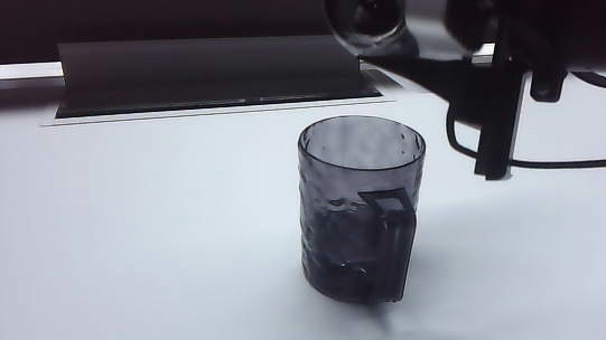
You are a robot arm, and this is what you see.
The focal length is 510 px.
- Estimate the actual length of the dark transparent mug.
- Roughly 11.8 cm
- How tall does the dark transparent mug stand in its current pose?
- Roughly 9.6 cm
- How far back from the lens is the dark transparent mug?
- Roughly 27.3 cm
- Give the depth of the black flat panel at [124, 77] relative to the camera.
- Roughly 60.9 cm
